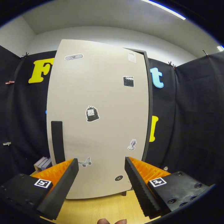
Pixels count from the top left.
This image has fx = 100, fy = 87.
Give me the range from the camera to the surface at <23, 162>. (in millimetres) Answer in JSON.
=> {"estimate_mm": 559}
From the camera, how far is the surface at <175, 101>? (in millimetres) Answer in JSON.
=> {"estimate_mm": 1104}
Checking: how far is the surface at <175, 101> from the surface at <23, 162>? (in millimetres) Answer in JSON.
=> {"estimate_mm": 1846}
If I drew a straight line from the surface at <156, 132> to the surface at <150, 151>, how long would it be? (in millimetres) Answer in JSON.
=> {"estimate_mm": 271}
